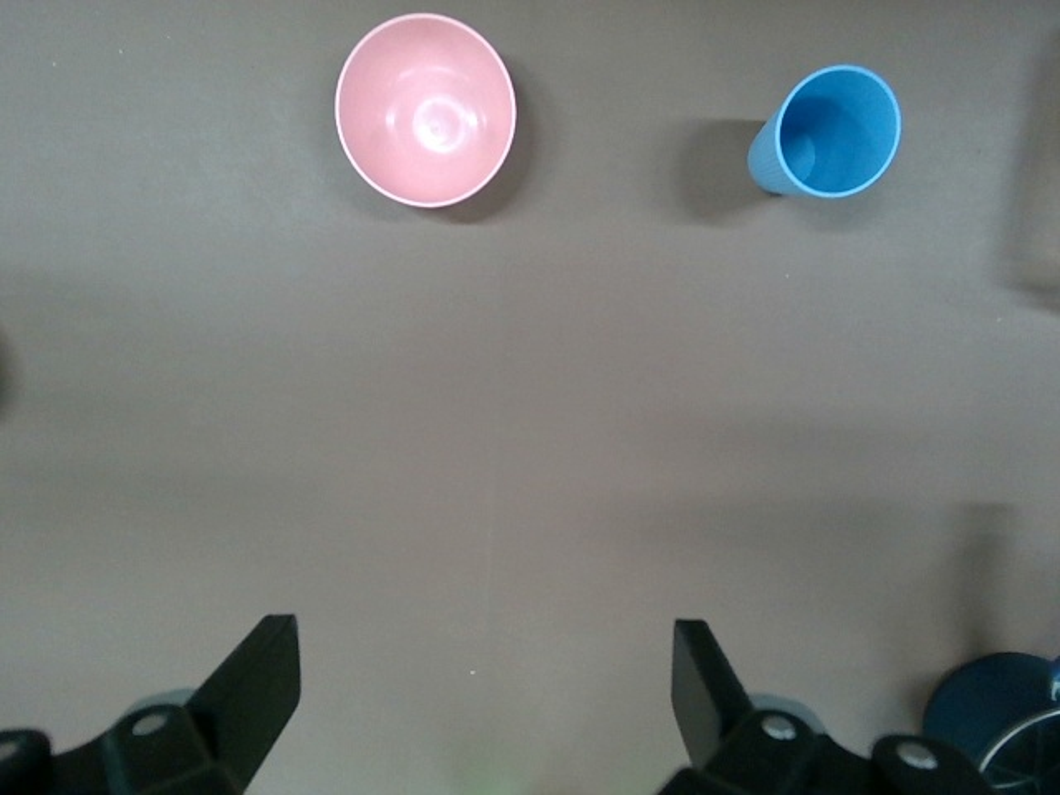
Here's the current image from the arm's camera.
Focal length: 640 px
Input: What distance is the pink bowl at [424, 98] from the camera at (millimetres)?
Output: 508 millimetres.
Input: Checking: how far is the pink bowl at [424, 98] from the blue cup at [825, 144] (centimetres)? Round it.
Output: 32 centimetres.
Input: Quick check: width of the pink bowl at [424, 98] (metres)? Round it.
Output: 0.14 metres.
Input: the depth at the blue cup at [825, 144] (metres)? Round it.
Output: 0.50 metres.
